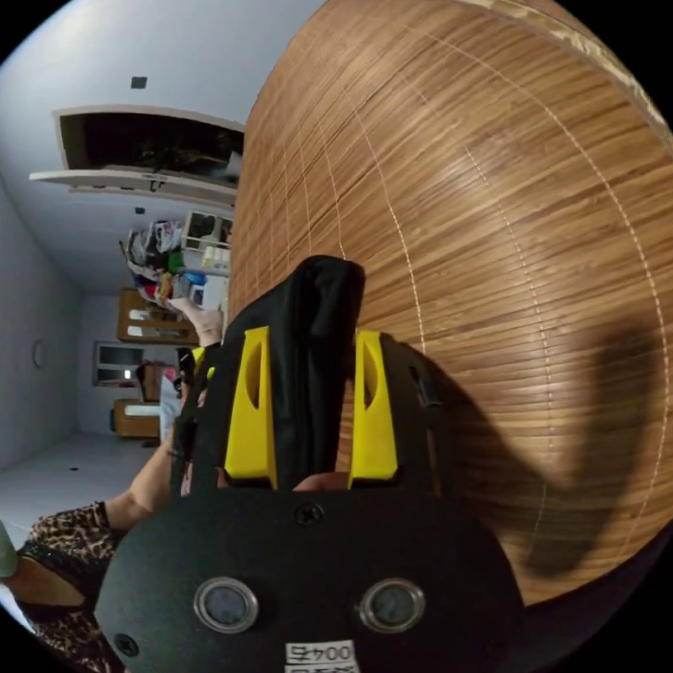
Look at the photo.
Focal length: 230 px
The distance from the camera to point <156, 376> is 3.5 metres.
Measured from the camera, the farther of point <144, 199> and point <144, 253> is point <144, 253>.
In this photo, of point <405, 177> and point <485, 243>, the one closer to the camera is point <485, 243>.
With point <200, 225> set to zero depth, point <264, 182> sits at -1.7 metres.
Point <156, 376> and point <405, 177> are 4.9 metres apart.
